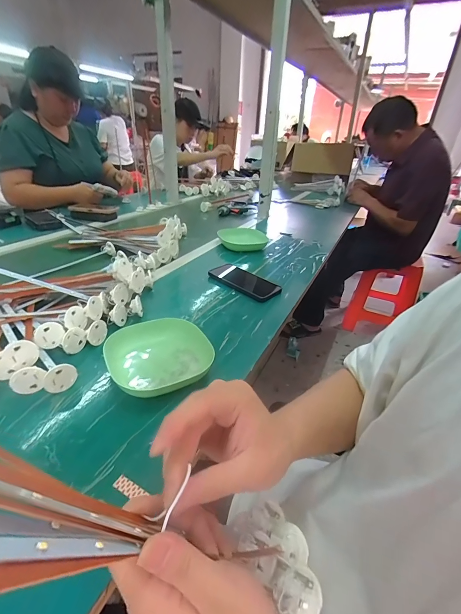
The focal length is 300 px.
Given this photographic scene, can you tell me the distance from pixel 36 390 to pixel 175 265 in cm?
44.8

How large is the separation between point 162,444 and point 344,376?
0.283 meters

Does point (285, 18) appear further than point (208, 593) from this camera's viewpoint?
Yes

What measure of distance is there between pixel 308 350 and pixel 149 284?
129.1 centimetres

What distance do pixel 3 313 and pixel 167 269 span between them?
0.335 meters

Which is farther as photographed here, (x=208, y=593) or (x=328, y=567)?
(x=328, y=567)

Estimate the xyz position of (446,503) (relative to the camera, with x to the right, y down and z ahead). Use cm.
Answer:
(14.2, 12.9, 19.5)

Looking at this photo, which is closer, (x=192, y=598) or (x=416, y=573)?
(x=192, y=598)

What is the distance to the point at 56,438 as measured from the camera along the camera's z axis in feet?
1.075

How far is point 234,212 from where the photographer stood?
50.94 inches

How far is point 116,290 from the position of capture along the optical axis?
0.514m

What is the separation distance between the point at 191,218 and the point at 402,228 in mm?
1034

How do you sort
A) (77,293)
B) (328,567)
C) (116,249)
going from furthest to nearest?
(116,249) → (77,293) → (328,567)

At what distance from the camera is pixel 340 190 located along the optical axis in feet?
5.919

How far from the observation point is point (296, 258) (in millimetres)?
842

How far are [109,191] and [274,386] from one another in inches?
45.82

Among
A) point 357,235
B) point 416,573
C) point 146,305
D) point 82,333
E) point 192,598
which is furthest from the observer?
point 357,235

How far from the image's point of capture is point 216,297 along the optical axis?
622 millimetres

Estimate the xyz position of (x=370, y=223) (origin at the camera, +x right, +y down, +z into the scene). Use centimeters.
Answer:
(73.4, -43.6, 156.1)

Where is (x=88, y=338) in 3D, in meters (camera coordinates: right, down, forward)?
(-0.214, 0.048, 0.448)

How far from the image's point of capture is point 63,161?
4.196 feet

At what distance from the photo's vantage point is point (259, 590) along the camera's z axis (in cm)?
17.8

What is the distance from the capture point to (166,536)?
164mm
